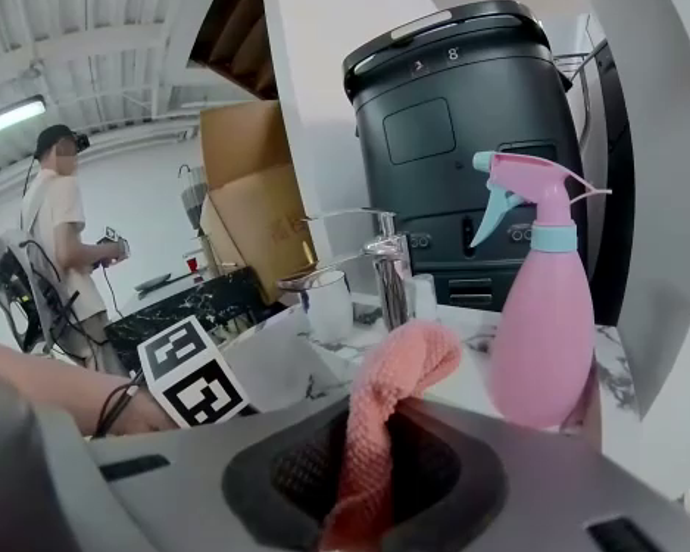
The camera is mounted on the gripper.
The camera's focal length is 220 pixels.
[request] Is the pink spray bottle at pixel [542, 314] more distant from the camera than 10 inches? (yes/no)
[reply] no
[request] How far is the spot at pixel [546, 248] from where the picture was taken, in inches? Tell me briefly.
[reply] About 4.3 inches from the camera.
[request] Verify: the pink cloth at pixel [387, 386] has smaller depth from the camera than the spot at pixel [480, 150]. (yes/no)
[reply] yes
[request] Is the spot at pixel [347, 208] less than 70 inches from the camera? (yes/no)
[reply] yes
[request] For the spot at pixel [269, 424] and the spot at pixel [559, 402], which is farther from the camera? Tell me briefly.
[reply] Probably the spot at pixel [559, 402].
[request] What depth does the camera see the spot at pixel [509, 323] at, in inches? Tell me briefly.
[reply] About 5.6 inches.
[request] Estimate how far from the lens the spot at pixel [339, 186] is. Measure in inches. Answer in a sentence.
[reply] It's roughly 29.9 inches from the lens.
